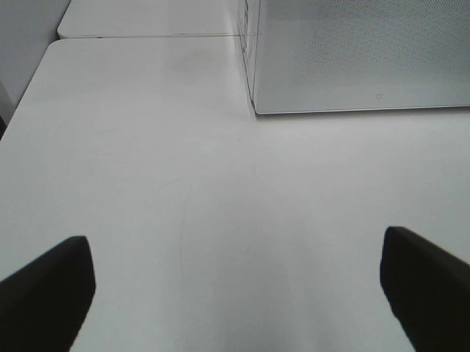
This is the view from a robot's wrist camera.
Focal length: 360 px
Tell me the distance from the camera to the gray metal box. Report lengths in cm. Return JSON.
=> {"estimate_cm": 45.6}
